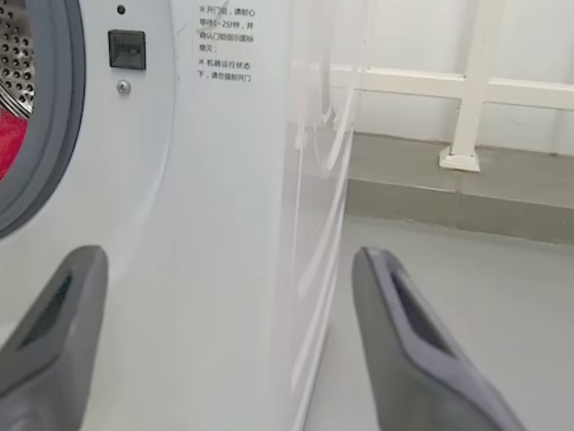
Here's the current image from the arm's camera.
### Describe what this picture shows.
A gripper's two grey fingers are in front of a white front-loading washing machine with something red inside its drum, beside a white railing and a grey floor.

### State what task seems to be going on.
The gripper seems to be loading or unloading laundry at a washing machine.

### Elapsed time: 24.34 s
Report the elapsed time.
24.34 s

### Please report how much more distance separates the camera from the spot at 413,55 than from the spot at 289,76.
839 millimeters.

